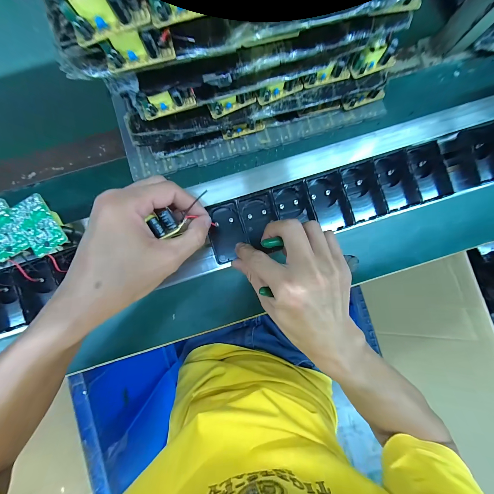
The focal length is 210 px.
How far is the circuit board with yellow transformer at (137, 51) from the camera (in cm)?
19.0
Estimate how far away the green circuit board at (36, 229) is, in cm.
23.4
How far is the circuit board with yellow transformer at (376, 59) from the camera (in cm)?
27.7
